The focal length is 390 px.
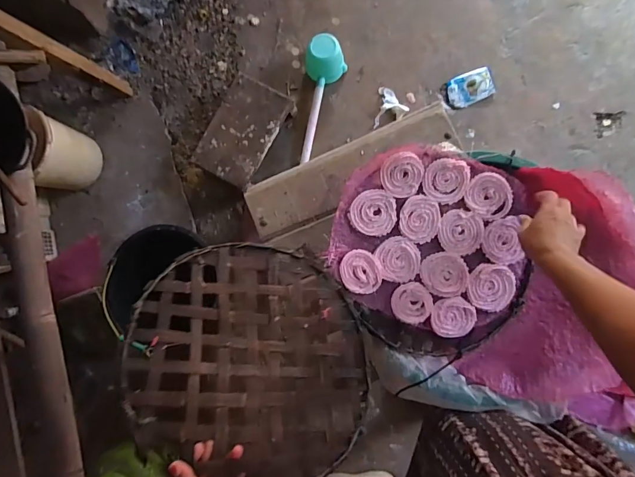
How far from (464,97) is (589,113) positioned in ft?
1.195

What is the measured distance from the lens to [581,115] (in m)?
1.158

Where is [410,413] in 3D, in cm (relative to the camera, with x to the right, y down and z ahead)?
(28.6, 53.5, 118.8)

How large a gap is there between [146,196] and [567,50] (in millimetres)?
1428

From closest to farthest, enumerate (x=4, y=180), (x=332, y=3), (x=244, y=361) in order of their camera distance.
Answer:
(x=244, y=361), (x=4, y=180), (x=332, y=3)

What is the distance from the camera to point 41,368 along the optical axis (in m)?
0.978

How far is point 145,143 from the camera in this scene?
1.386 metres

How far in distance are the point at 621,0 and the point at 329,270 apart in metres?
1.247

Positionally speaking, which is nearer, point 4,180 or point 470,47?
point 4,180

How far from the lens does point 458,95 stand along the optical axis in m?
1.204

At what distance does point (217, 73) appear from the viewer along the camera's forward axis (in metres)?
1.352

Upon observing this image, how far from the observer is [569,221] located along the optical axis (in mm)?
566

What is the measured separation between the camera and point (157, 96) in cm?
139.4

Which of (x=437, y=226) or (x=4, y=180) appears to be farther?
(x=4, y=180)

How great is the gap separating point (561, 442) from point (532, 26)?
45.55 inches

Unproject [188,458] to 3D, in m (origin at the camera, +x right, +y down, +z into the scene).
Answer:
(-0.158, 0.268, 0.478)

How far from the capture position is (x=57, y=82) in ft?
4.793

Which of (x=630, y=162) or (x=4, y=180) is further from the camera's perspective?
(x=630, y=162)

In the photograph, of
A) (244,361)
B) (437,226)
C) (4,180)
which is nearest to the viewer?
(244,361)

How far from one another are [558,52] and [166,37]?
1.290 meters

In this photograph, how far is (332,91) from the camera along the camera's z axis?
1276mm

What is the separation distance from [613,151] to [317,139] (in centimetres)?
88.9

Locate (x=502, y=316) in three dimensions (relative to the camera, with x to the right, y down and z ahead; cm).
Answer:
(33.6, 14.1, 70.3)
